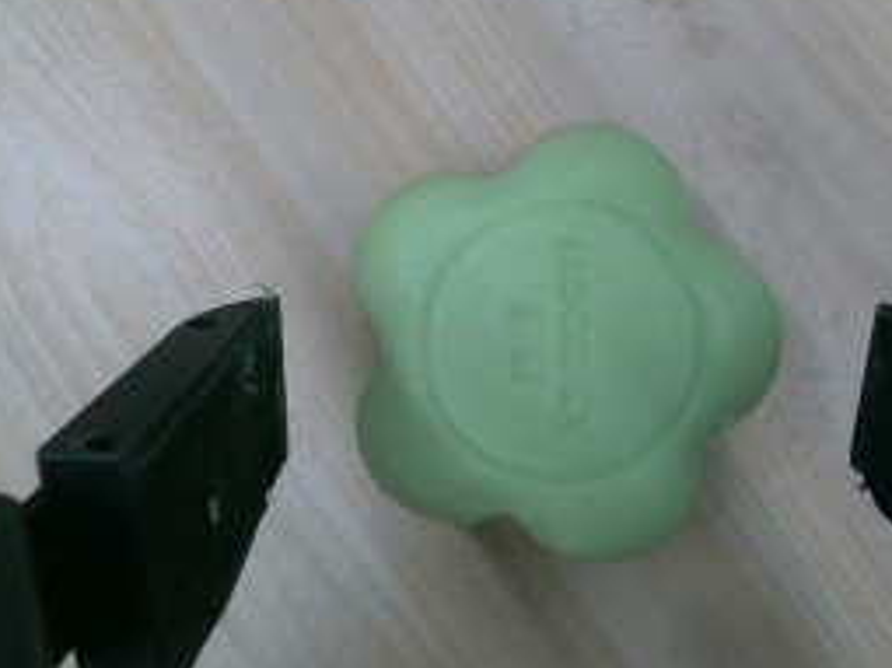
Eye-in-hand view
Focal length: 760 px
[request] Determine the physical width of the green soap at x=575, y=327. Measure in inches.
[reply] 2.2 inches.
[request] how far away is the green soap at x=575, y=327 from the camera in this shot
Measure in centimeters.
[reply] 10.3 centimeters.
